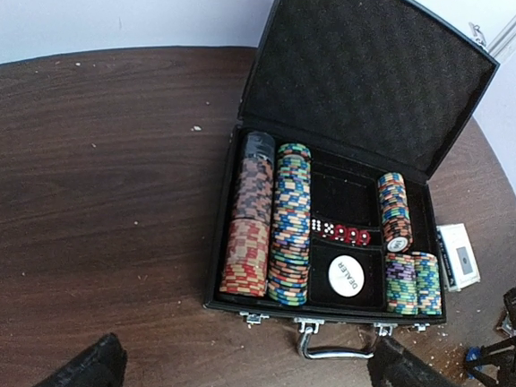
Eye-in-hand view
<question>How far are the pincers' tips from the case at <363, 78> (millimetres)?</question>
<answer>323 mm.</answer>
<question>Looking at the image, does the white round button at <345, 272> sit to the right of the end effector? Answer yes or no.</question>
<answer>Yes.</answer>
<question>find the forward offset of the white round button at <345, 272> from the fingertips along the gripper's axis
(in millimetres)</question>
<answer>196 mm.</answer>
